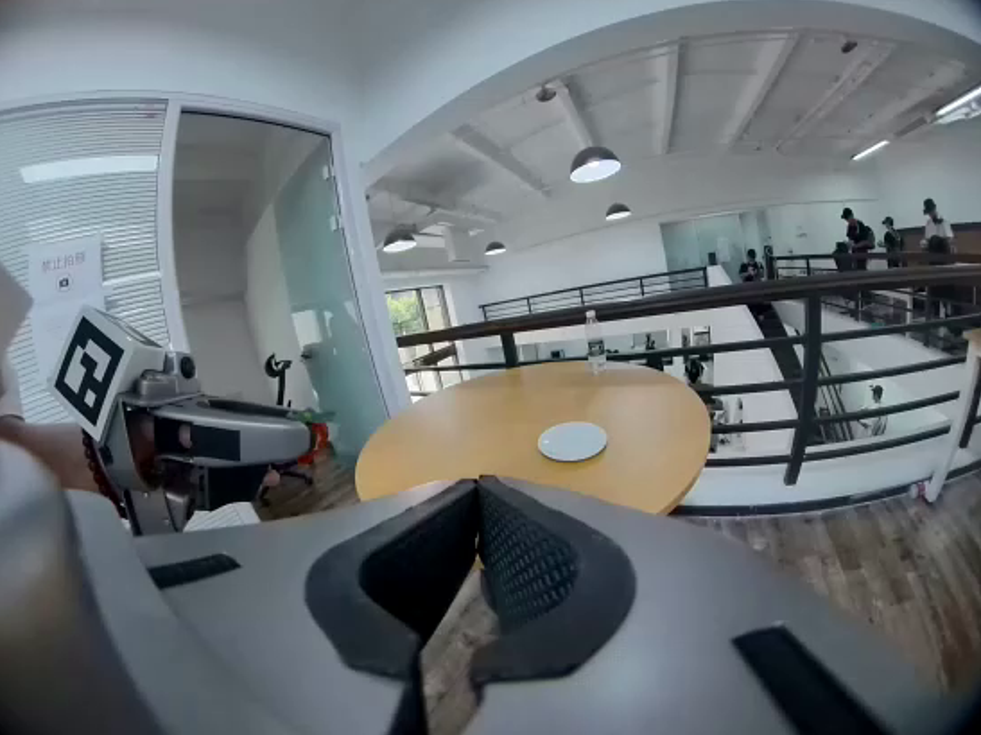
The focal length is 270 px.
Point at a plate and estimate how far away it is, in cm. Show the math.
Location: (572, 443)
Opposite edges: (538, 442), (607, 442)
Size in the image = 607 − 538 = 69 px
Real size ≈ 15.0 cm
Depth = focal length × real size / size in the image = 270 × 15.0 / 69 = 58.7 cm
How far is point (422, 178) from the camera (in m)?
4.13
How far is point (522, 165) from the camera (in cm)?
455.1
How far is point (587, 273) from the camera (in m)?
6.12
